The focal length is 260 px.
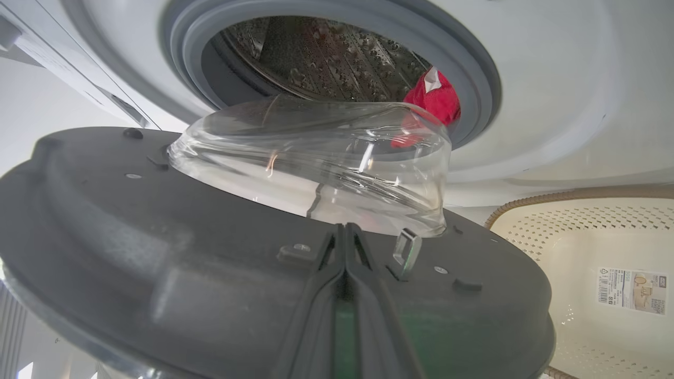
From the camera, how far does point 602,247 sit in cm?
37.6

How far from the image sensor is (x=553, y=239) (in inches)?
15.00

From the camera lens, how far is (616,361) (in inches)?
13.09

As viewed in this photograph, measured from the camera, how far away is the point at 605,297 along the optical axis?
38.1 centimetres

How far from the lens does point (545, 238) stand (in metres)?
0.38

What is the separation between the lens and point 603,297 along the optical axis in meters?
0.38

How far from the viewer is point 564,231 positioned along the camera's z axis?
0.38 meters

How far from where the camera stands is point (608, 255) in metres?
0.38
